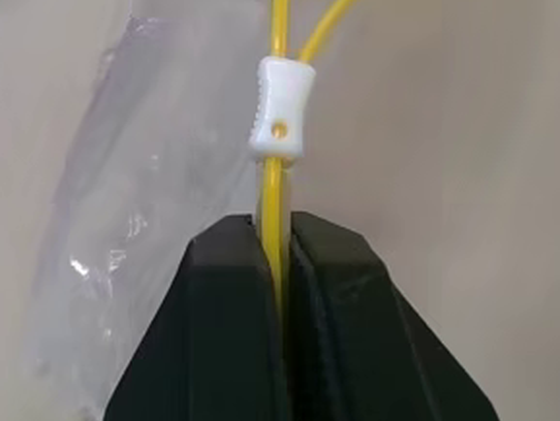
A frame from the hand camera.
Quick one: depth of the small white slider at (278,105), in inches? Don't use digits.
four inches
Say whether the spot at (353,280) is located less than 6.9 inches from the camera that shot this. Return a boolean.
true
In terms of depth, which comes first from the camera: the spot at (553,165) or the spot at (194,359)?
the spot at (194,359)
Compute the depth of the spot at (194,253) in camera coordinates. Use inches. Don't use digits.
three inches
